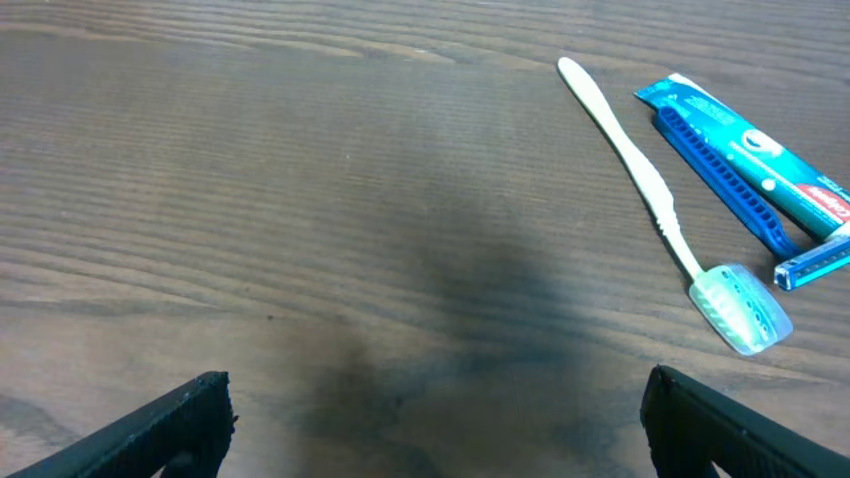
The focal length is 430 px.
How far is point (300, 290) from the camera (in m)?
0.200
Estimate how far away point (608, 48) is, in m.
0.281
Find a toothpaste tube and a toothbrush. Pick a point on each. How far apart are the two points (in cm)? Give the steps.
Toothpaste tube: at (798, 187), depth ≈ 20.3 cm
Toothbrush: at (739, 307), depth ≈ 17.8 cm
Gap in the image plane ≈ 7.1 cm
Depth gap = 20.3 - 17.8 = 2.5 cm
Straight-line distance = √(gap in the image plane² + depth gap²) = √(7.1² + 2.5²) = 7.5 cm
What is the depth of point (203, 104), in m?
0.263
